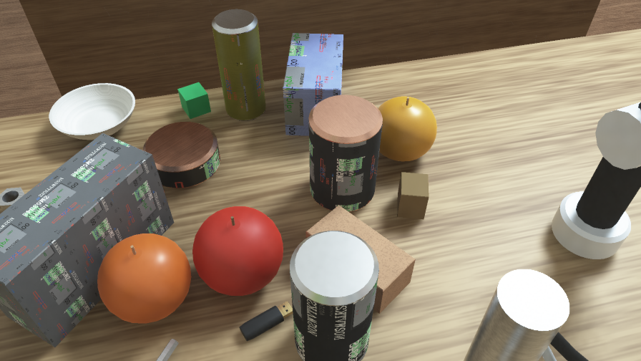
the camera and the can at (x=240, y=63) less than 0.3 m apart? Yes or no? No
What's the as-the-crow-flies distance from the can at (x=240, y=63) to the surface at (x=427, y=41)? Somewhere around 0.658 m.
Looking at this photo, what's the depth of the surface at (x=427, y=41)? Somewhere near 1.154 m.
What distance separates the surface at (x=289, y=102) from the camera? About 0.623 m.
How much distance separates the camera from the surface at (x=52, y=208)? Maybe 0.442 m.
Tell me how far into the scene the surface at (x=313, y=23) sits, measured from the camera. 1.055 m, roughly.
